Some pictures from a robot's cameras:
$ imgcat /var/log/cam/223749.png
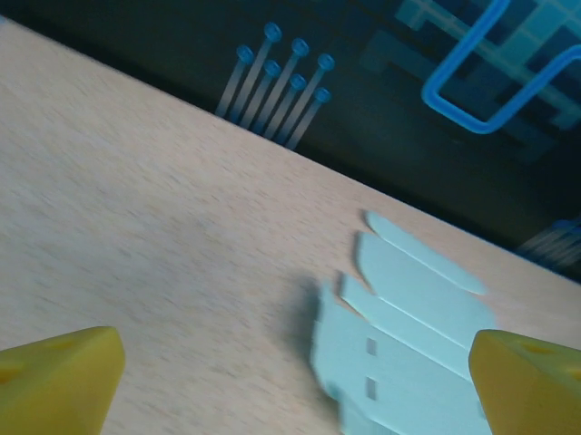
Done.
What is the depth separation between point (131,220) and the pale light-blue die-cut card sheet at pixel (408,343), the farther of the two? 7.0 centimeters behind.
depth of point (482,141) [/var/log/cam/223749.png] Roughly 51.2 centimeters from the viewpoint.
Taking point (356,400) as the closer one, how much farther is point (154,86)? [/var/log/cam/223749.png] That's about 15.7 centimeters.
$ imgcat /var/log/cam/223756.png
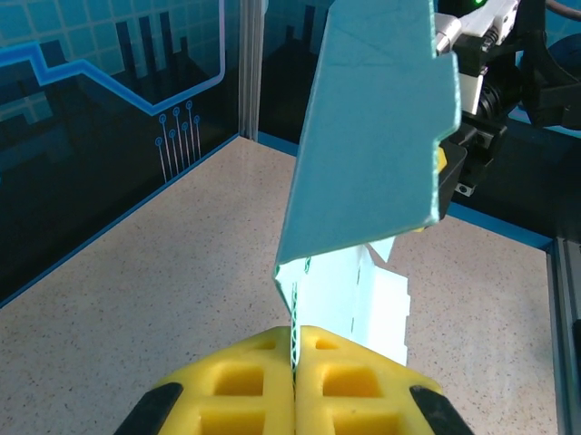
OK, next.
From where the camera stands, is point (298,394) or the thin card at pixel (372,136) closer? Point (298,394).
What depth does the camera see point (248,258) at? 58.6 centimeters.
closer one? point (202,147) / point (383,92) Going with point (383,92).
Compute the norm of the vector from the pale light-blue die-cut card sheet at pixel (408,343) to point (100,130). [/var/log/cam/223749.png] ~39.5 centimeters
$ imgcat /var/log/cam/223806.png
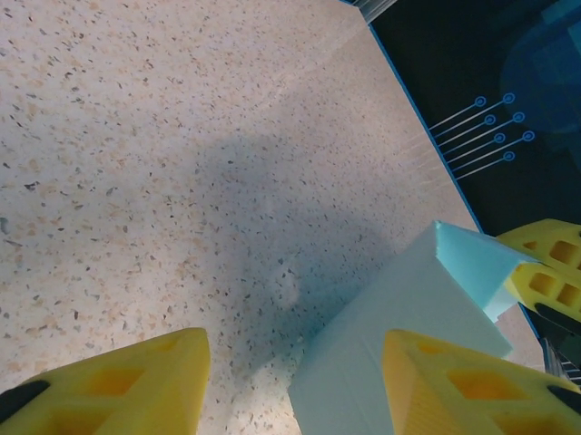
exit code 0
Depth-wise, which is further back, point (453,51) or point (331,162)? The more distant is point (453,51).
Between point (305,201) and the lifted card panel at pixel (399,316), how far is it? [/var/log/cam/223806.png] About 14.1 centimeters apart.
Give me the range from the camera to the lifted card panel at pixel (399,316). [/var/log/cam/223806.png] I'd say 14.0 centimeters.
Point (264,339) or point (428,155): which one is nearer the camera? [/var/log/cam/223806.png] Point (264,339).
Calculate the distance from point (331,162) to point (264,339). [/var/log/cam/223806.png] Roughly 18.3 centimeters in a straight line.
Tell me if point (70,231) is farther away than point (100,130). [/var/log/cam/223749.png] no
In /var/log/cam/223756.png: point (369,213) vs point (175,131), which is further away Point (175,131) is more distant.
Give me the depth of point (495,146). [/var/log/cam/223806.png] 63.3 centimeters or so.
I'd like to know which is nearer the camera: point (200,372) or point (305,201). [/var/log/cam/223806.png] Going with point (200,372).
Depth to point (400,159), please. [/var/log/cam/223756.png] The depth is 7.6 centimeters.
